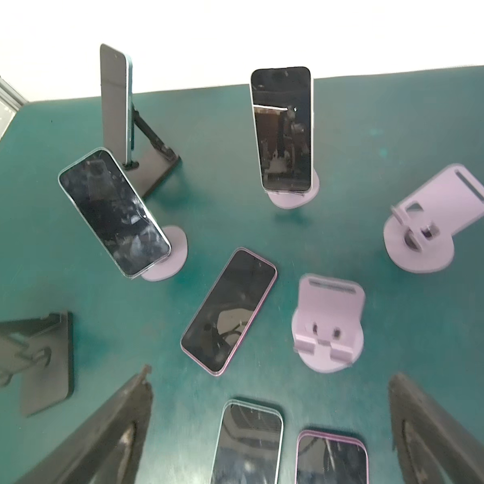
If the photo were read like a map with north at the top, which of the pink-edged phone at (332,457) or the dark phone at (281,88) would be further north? the dark phone
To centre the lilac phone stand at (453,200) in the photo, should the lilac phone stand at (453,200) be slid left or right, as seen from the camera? left
